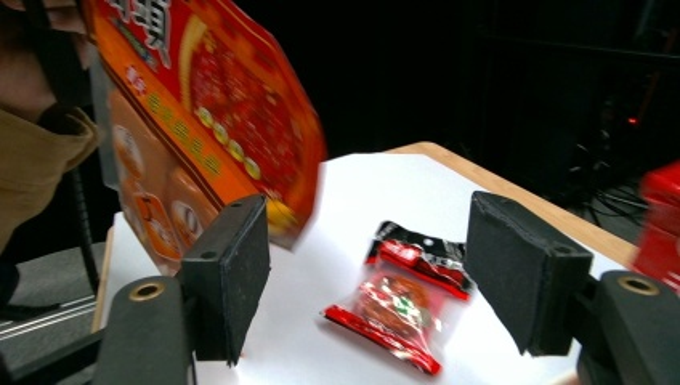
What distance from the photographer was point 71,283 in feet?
4.407

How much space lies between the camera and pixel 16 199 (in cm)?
29.2

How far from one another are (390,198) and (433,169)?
12.2 centimetres

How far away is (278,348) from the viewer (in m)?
0.303

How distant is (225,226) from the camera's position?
0.080m

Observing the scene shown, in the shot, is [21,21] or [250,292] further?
[21,21]

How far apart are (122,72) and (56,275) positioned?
1596 millimetres

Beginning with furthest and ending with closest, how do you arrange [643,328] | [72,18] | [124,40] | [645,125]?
[645,125], [72,18], [124,40], [643,328]

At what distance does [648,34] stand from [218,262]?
2108mm

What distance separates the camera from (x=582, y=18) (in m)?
1.200

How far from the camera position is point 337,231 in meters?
0.446

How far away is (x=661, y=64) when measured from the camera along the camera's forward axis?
0.846 m

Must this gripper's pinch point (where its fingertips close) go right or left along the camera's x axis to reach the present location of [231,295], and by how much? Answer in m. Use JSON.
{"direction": "left", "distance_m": 0.030}

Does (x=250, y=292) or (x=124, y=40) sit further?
(x=124, y=40)

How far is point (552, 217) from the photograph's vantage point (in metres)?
0.470

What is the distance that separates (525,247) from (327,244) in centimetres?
35.6

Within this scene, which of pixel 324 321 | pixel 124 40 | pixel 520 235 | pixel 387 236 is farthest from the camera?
pixel 387 236

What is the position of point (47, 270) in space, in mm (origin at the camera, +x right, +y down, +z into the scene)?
(-1186, 311, 1405)

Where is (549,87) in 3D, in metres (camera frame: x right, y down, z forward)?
(0.840, -0.424, 1.377)

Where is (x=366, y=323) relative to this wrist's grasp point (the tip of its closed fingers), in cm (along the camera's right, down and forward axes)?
(1.5, 10.5, 19.3)

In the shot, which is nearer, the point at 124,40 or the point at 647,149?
the point at 124,40

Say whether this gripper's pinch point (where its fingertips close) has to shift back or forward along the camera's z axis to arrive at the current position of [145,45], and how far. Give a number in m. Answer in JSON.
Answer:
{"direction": "forward", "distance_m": 0.073}

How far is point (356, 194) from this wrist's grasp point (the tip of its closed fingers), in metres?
0.410

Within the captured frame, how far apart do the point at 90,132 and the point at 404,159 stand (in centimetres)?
45.8

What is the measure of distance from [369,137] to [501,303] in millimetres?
1460

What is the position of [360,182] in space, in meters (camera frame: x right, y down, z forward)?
(0.034, -0.019, 0.553)

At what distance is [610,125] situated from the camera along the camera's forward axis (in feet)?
5.236
